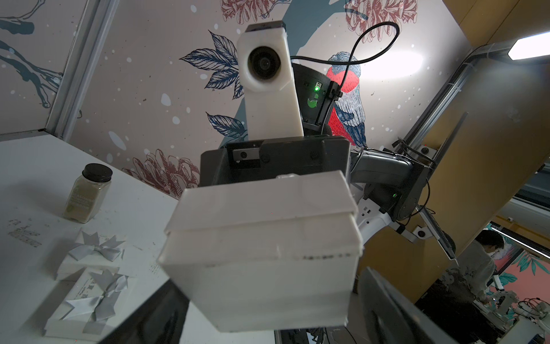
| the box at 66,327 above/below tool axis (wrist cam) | 18.8 centimeters down |
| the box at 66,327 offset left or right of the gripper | 26.0 centimeters to the left |
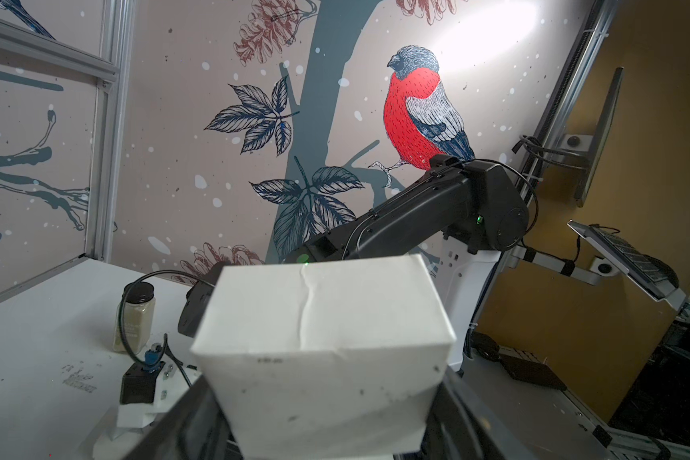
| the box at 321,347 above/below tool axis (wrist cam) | 3.0 centimeters up |
